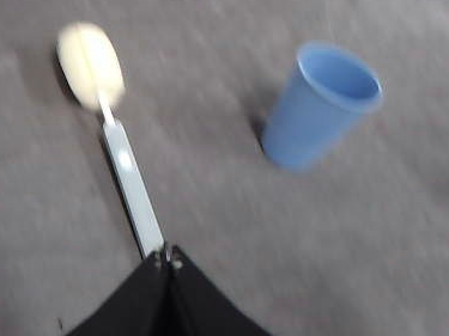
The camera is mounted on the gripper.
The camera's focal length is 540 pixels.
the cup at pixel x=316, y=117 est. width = 7 centimeters.
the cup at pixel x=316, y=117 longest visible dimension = 12 centimeters.
